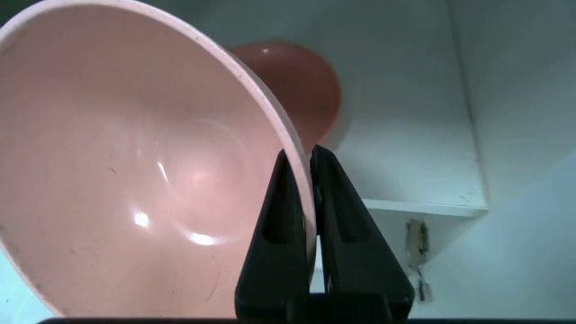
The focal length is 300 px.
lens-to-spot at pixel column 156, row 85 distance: 13.8 centimetres.
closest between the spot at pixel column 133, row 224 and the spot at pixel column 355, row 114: The spot at pixel column 133, row 224.
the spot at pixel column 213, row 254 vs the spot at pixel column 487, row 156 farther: The spot at pixel column 487, row 156.
